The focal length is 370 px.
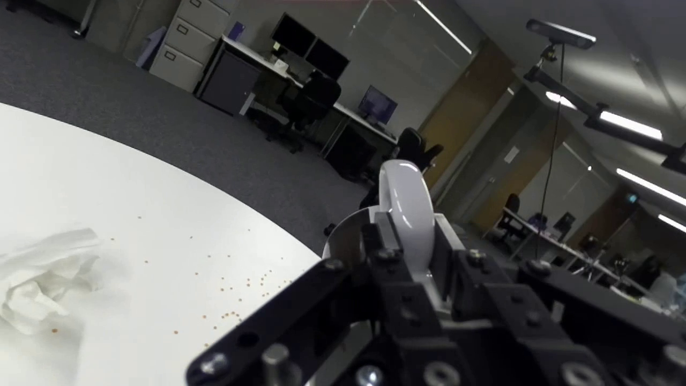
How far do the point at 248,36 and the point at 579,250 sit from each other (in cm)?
620.4

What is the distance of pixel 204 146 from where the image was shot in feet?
9.760

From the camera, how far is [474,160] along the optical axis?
6.074m

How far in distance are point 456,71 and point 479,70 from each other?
0.346 m

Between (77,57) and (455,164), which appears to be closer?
(77,57)

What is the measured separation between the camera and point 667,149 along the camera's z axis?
870mm

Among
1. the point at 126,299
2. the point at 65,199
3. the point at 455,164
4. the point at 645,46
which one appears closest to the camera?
the point at 126,299

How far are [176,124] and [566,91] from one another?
281.2cm

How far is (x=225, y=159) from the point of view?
298.5cm

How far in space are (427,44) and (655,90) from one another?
267.6cm

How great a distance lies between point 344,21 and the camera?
4686 mm

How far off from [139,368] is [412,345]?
38.2cm

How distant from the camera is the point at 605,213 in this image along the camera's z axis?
248.23 inches

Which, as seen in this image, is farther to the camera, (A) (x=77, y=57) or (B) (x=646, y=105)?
(B) (x=646, y=105)

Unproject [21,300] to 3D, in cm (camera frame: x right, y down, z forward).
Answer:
(-28.0, 9.6, 32.6)

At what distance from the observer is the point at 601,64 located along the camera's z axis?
13.122 ft

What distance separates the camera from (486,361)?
0.282 ft

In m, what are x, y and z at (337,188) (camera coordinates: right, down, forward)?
(0.004, -0.040, 4.113)

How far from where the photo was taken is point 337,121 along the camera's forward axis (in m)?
5.080

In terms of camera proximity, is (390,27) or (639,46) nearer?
(639,46)

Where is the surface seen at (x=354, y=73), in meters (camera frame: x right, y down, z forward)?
(0.232, -1.630, 5.028)

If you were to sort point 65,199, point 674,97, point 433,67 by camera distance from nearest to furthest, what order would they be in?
point 65,199
point 674,97
point 433,67

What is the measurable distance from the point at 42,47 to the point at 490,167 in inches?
232.05
